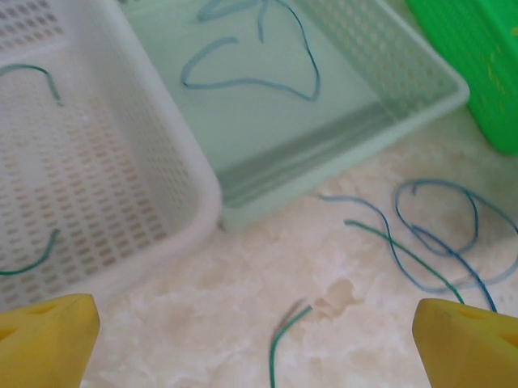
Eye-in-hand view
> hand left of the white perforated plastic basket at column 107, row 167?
no
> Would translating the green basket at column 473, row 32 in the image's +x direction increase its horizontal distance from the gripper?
yes
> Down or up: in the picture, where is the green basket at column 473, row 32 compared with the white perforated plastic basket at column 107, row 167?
up
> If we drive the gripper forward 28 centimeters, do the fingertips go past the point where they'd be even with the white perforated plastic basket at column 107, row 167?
yes
